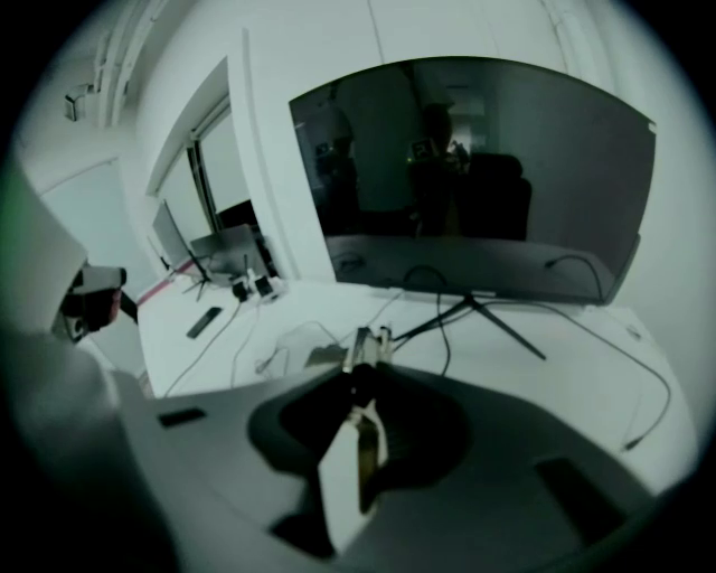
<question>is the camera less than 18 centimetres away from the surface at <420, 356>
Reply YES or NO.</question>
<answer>NO</answer>
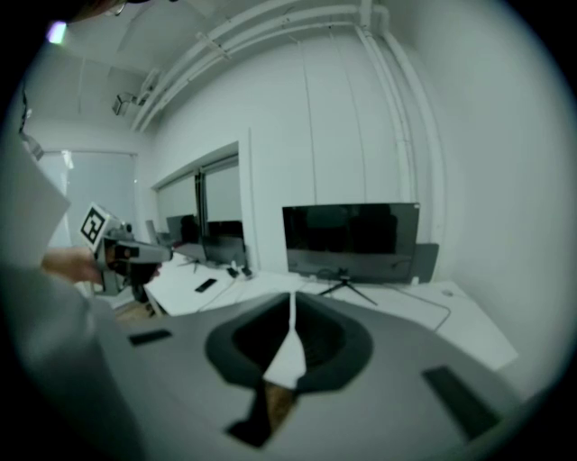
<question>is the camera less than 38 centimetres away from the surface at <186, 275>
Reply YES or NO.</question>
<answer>NO</answer>
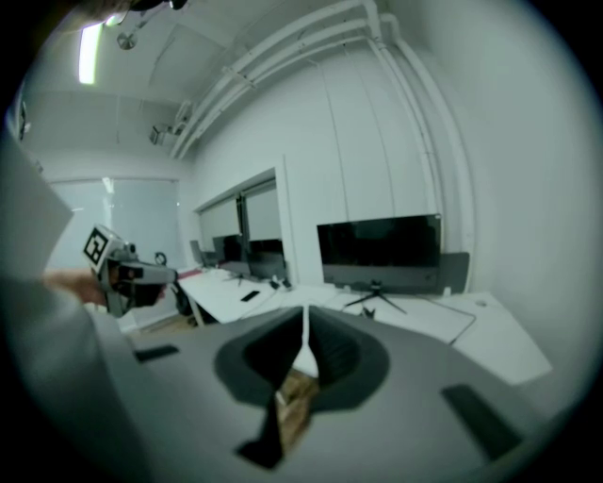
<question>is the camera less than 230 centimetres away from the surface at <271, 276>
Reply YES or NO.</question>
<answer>YES</answer>
